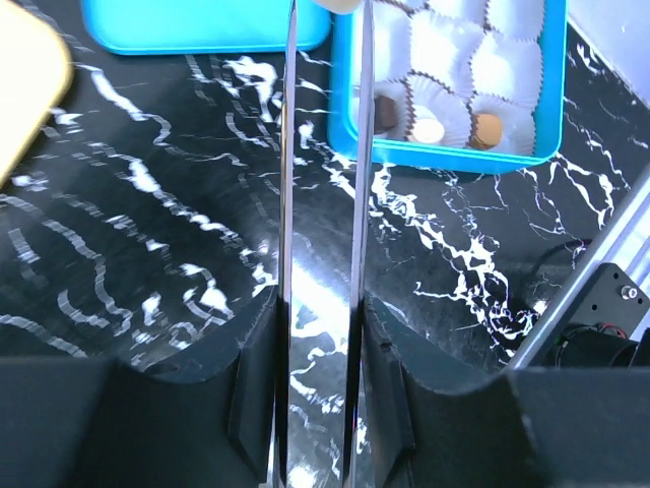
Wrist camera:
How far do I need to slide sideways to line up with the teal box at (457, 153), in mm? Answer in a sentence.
The lateral move that lines the hand up with the teal box at (457, 153) is 103 millimeters right.
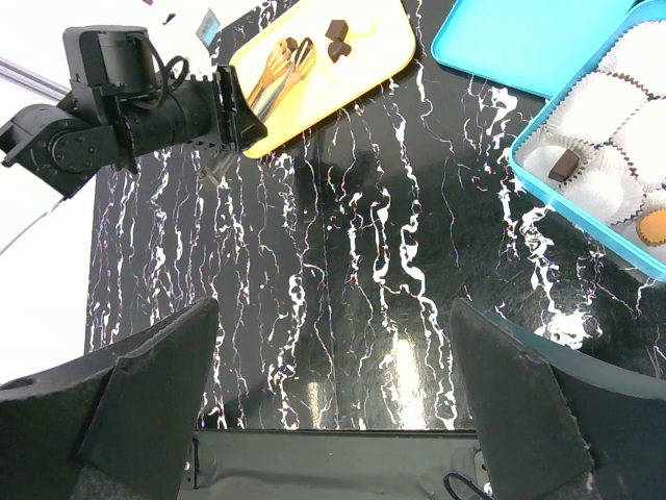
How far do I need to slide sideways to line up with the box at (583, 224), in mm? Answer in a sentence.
The lateral move that lines the hand up with the box at (583, 224) is 233 millimeters right.
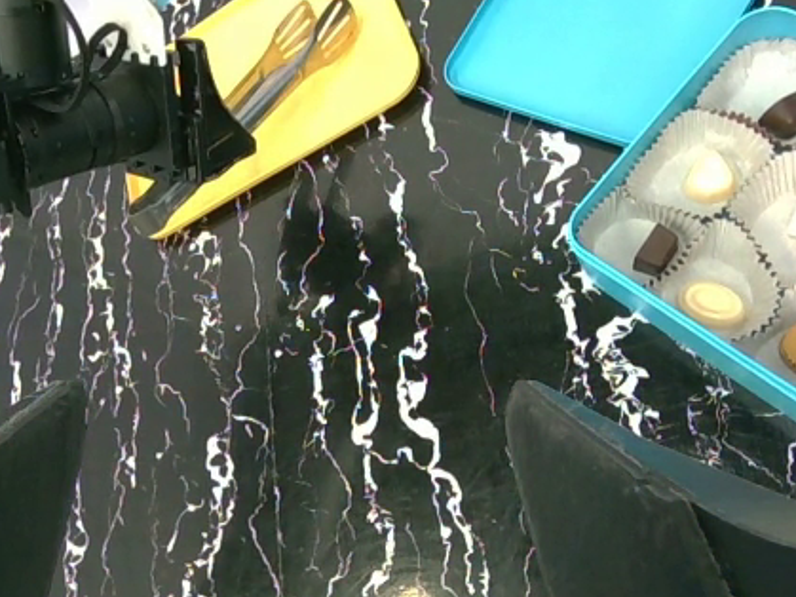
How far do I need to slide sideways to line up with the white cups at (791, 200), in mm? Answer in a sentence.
The lateral move that lines the hand up with the white cups at (791, 200) is 288 millimeters right.
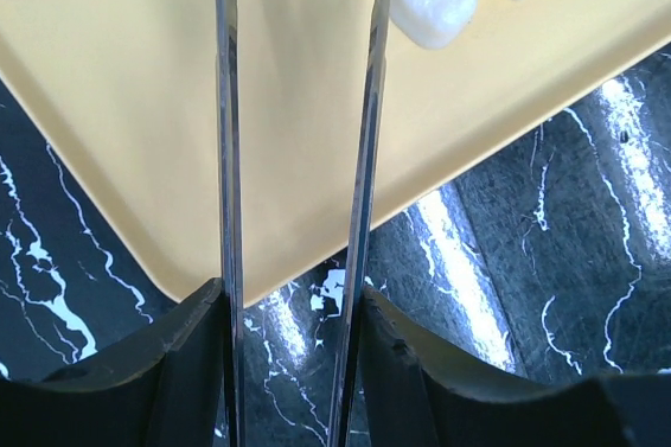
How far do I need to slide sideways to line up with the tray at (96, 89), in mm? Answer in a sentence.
The lateral move that lines the hand up with the tray at (96, 89) is 86 millimeters left.
